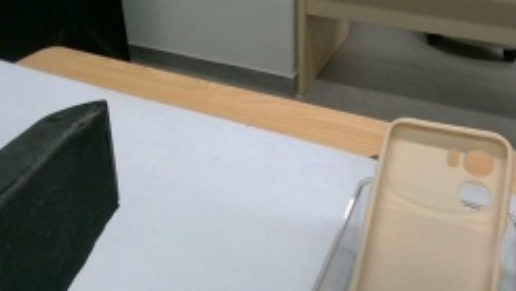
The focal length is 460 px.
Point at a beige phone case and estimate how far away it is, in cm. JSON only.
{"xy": [426, 268], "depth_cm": 27.0}
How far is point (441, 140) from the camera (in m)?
0.303
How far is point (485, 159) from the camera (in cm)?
29.2
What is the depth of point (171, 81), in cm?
61.6
